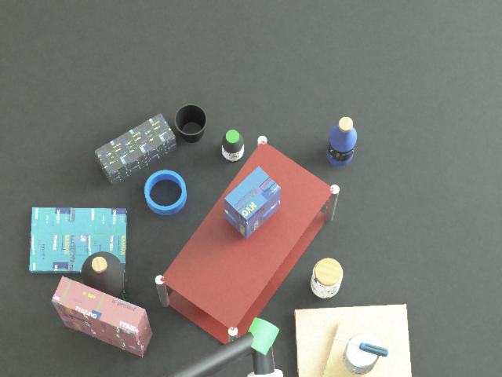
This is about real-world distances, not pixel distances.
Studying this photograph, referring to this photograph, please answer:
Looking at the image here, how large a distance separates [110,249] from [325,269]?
1.622ft

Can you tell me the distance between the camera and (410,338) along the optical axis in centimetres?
362.8

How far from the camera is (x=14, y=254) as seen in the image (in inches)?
144.55

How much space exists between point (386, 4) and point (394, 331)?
0.783 m

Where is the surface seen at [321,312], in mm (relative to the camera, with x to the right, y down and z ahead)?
(155, 273, 3608)

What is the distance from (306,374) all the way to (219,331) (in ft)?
0.712

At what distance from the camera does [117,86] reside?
12.392 feet

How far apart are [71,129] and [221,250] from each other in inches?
21.59

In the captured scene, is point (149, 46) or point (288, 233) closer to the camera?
point (288, 233)

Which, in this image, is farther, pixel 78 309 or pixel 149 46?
pixel 149 46

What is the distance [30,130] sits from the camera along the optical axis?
12.296ft

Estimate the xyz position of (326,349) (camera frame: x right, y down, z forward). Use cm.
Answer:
(16.6, 35.4, 358.6)

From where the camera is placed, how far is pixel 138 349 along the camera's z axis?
11.578 feet

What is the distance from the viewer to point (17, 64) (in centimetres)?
378.9

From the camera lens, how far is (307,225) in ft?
11.282

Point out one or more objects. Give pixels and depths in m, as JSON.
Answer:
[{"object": "can", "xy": [358, 356], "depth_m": 3.440}, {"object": "bottle", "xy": [106, 275], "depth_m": 3.379}]

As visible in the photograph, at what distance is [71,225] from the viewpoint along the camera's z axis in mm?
3669
